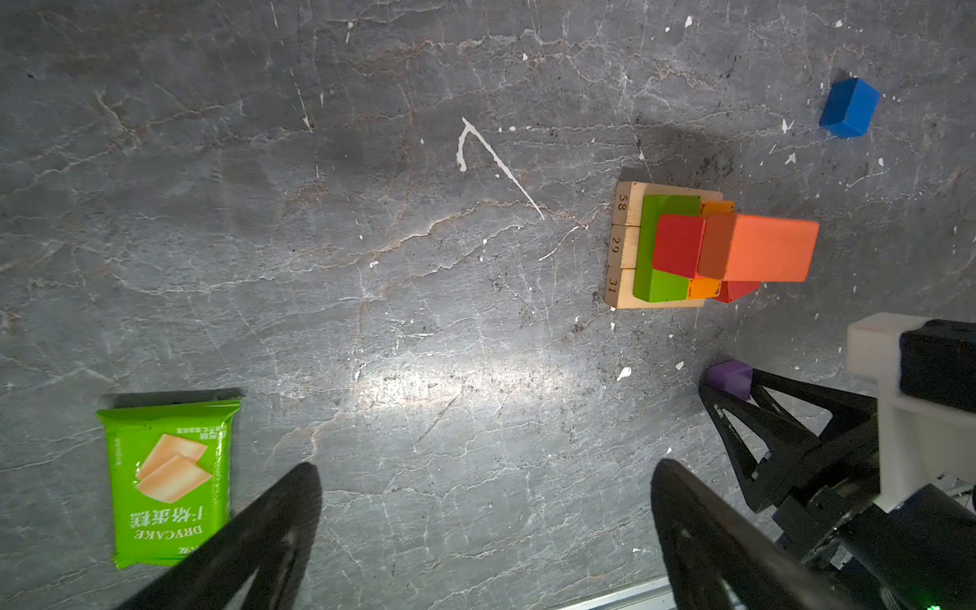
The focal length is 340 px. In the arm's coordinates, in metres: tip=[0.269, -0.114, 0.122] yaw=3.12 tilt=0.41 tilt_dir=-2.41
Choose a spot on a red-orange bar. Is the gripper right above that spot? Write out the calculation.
Red-orange bar: at (754, 248)
Going straight down, the gripper lands at: (425, 343)
Error right in the image ≈ 0.145 m
Error up in the image ≈ 0.054 m
Image right, in the arm's axes = (cos(yaw), sin(yaw)) = (cos(3.12), sin(3.12)) = (-1.000, 0.022)
Image up, in the arm's axes = (-sin(yaw), cos(yaw)) = (-0.022, -1.000)
Move = error right × image right + error up × image up = 0.145 × (-1.000, 0.022) + 0.054 × (-0.022, -1.000) = (-0.146, -0.051) m
Goal = tip + move = (0.269, -0.114) + (-0.146, -0.051) = (0.123, -0.165) m
Distance to move = √((-0.146)² + (-0.051)²) = 0.155 m
Lined up (within 0.02 m)? 0.155 ≥ 0.02, so no
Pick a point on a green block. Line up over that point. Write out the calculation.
Green block: at (659, 286)
Going straight down, the gripper lands at: (425, 343)
Error right in the image ≈ 0.137 m
Error up in the image ≈ 0.029 m
Image right, in the arm's axes = (cos(yaw), sin(yaw)) = (cos(3.12), sin(3.12)) = (-1.000, 0.022)
Image up, in the arm's axes = (-sin(yaw), cos(yaw)) = (-0.022, -1.000)
Move = error right × image right + error up × image up = 0.137 × (-1.000, 0.022) + 0.029 × (-0.022, -1.000) = (-0.138, -0.026) m
Goal = tip + move = (0.269, -0.114) + (-0.138, -0.026) = (0.131, -0.140) m
Distance to move = √((-0.138)² + (-0.026)²) = 0.140 m
Lined up already (within 0.02 m)? 0.140 ≥ 0.02, so no
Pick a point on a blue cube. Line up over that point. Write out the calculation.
Blue cube: at (852, 100)
Going straight down, the gripper lands at: (425, 343)
Error right in the image ≈ 0.307 m
Error up in the image ≈ 0.146 m
Image right, in the arm's axes = (cos(yaw), sin(yaw)) = (cos(3.12), sin(3.12)) = (-1.000, 0.022)
Image up, in the arm's axes = (-sin(yaw), cos(yaw)) = (-0.022, -1.000)
Move = error right × image right + error up × image up = 0.307 × (-1.000, 0.022) + 0.146 × (-0.022, -1.000) = (-0.310, -0.139) m
Goal = tip + move = (0.269, -0.114) + (-0.310, -0.139) = (-0.041, -0.253) m
Distance to move = √((-0.310)² + (-0.139)²) = 0.340 m
Lined up already (within 0.02 m)? 0.340 ≥ 0.02, so no
